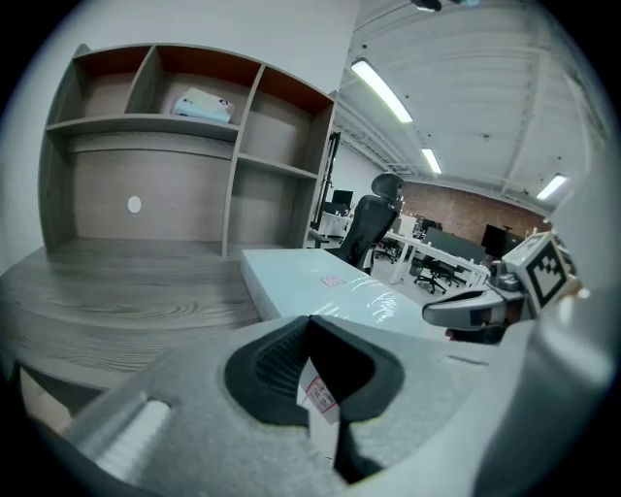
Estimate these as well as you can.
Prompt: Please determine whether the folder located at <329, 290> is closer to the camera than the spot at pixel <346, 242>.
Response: Yes.

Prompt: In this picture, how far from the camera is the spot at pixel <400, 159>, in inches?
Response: 135.3 in.

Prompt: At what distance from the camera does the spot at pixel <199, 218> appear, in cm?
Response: 39.9 cm.

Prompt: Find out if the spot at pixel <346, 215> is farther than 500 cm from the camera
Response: No.

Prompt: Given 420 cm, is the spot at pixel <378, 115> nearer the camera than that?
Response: Yes.

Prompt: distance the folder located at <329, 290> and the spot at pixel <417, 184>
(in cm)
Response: 563.8 cm.

